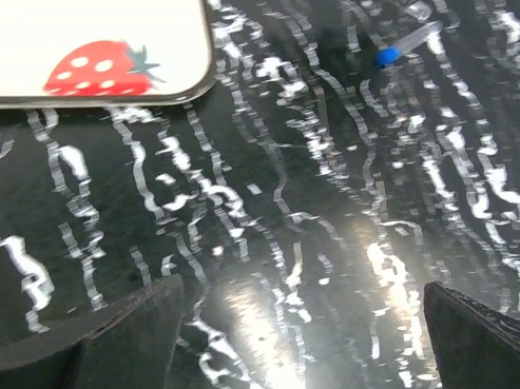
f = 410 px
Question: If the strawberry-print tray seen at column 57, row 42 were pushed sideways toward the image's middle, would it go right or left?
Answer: right

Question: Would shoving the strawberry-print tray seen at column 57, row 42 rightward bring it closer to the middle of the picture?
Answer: yes

